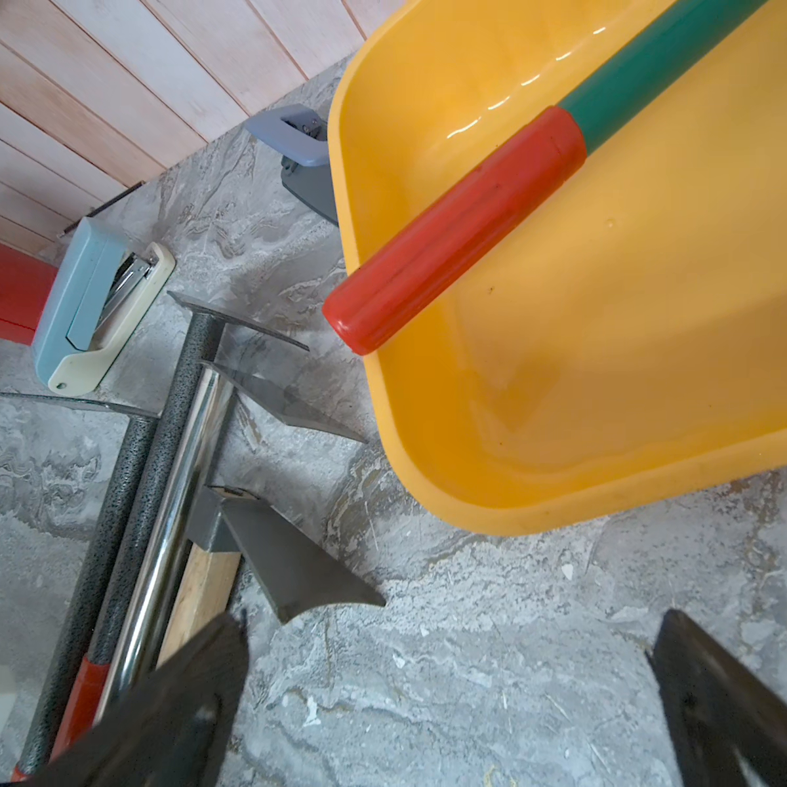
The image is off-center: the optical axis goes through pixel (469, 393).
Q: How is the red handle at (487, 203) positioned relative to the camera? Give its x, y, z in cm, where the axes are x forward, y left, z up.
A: (15.7, -1.3, 6.2)
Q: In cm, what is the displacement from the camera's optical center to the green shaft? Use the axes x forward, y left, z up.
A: (16.4, -8.2, 12.0)
